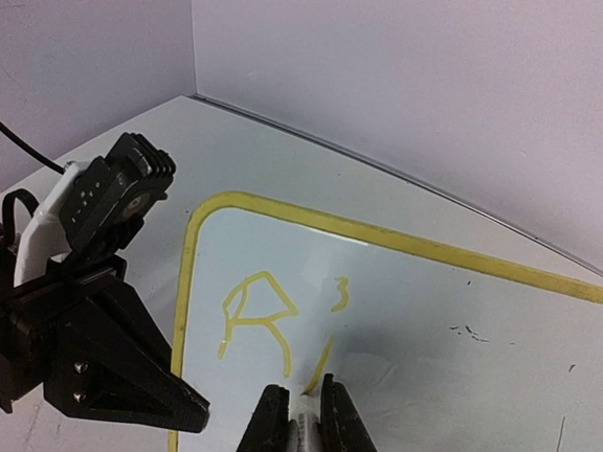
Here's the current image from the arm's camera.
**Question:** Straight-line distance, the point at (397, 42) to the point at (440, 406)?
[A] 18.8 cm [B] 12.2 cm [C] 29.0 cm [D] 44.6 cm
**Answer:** D

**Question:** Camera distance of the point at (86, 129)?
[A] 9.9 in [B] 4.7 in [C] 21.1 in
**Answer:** C

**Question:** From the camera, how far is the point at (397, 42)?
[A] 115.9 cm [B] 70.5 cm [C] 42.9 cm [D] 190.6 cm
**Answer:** C

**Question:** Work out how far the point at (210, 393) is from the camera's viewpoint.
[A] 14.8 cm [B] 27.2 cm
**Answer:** A

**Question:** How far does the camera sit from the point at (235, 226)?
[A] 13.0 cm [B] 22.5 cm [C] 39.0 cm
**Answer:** A

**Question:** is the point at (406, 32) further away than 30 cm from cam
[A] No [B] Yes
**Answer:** B

